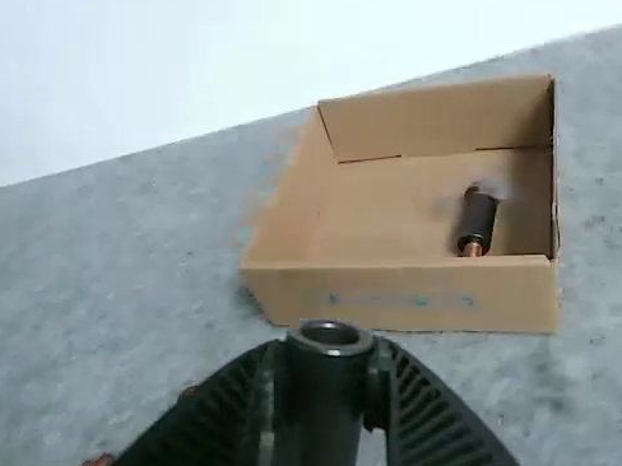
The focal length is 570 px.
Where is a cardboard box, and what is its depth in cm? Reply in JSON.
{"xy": [349, 246], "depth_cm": 35.6}
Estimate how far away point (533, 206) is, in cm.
33.5
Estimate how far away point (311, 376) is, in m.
0.117
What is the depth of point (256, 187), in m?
0.436
